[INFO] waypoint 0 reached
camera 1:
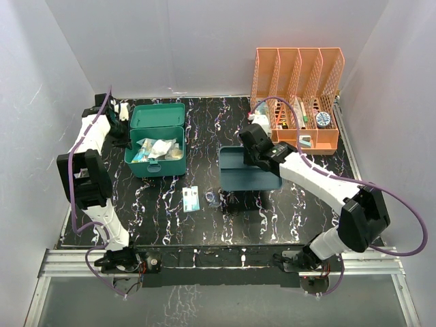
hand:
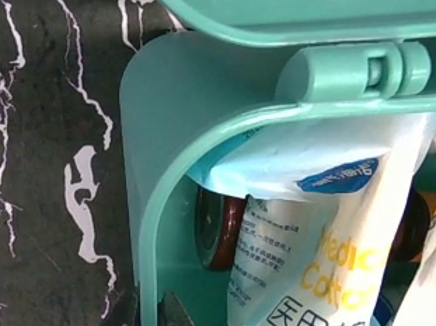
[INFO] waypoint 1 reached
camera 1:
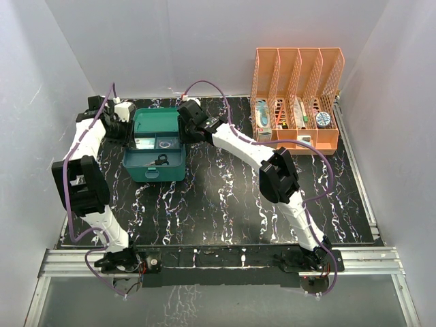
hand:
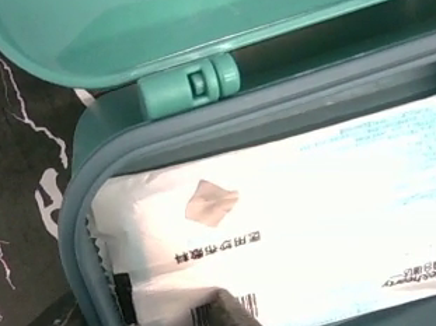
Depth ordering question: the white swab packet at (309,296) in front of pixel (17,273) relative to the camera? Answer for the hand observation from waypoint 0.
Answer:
Yes.
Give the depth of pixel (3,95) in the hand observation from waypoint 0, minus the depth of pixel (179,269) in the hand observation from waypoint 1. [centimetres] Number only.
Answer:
6.3
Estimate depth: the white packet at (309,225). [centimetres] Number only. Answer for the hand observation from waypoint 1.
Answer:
14.2
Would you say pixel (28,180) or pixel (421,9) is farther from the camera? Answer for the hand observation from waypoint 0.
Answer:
pixel (28,180)
